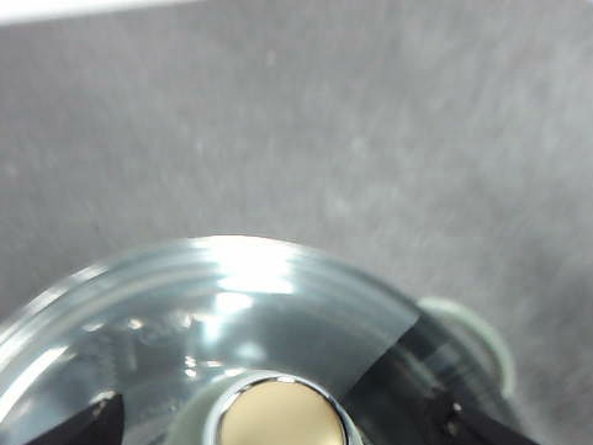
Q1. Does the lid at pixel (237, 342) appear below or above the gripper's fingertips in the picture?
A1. Above.

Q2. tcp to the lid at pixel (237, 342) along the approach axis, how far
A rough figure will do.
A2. 14 centimetres.

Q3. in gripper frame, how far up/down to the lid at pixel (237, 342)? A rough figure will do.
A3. Down 5 centimetres.

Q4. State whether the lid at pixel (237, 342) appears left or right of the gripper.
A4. Left.

